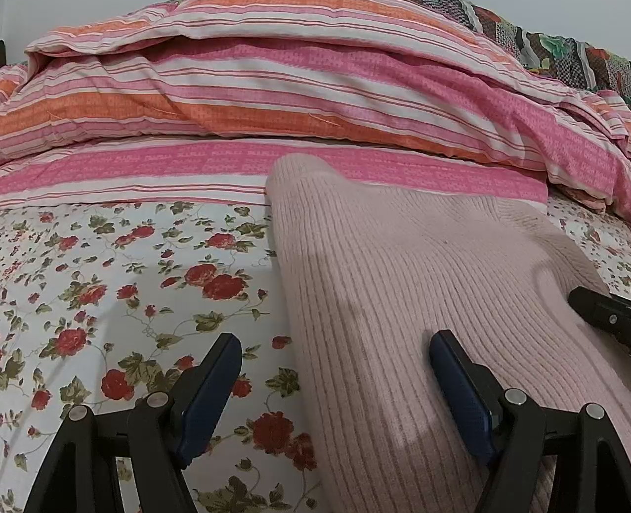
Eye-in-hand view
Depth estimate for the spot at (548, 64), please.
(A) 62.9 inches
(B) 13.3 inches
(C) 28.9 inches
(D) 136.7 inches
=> B
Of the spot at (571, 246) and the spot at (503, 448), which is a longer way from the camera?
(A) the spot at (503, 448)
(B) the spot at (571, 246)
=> B
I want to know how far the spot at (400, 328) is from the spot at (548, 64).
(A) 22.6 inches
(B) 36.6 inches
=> A
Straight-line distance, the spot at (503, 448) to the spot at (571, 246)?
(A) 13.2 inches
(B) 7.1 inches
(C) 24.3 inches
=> B
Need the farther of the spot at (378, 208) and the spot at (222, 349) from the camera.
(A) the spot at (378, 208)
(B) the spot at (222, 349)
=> A
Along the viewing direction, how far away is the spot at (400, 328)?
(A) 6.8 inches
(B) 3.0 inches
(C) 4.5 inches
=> C
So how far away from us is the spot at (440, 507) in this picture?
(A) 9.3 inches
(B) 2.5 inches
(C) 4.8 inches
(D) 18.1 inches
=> B
